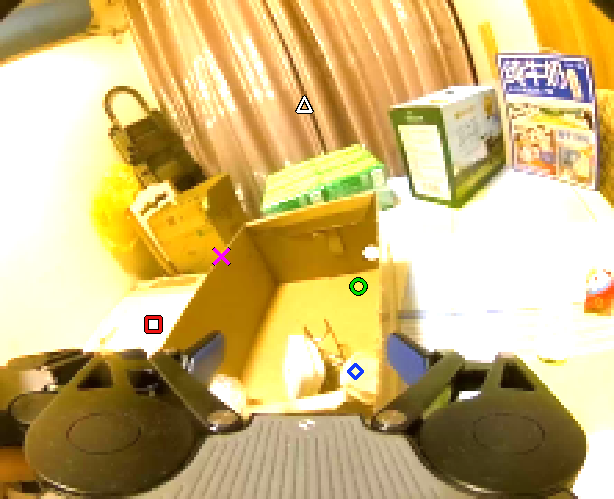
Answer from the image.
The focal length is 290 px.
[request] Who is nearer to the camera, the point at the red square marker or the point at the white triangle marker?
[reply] the point at the red square marker
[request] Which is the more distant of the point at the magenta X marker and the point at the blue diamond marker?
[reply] the point at the magenta X marker
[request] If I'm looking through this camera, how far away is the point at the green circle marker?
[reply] about 42.9 centimetres
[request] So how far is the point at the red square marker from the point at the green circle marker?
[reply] about 103.2 centimetres
